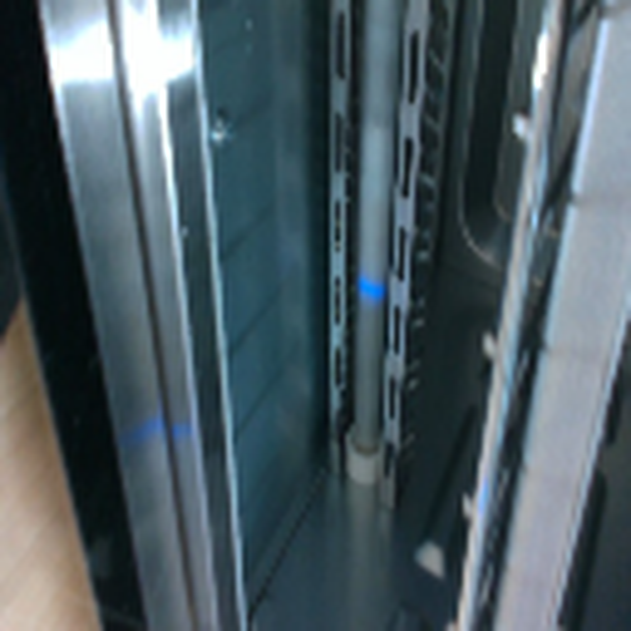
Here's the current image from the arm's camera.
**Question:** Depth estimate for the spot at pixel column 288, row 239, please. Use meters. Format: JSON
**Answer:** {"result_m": 0.189}

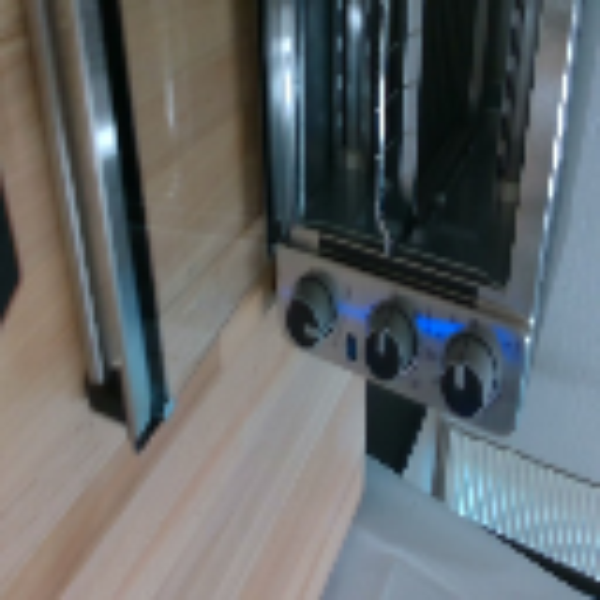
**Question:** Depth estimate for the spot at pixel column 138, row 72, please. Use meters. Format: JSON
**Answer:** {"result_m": 0.324}

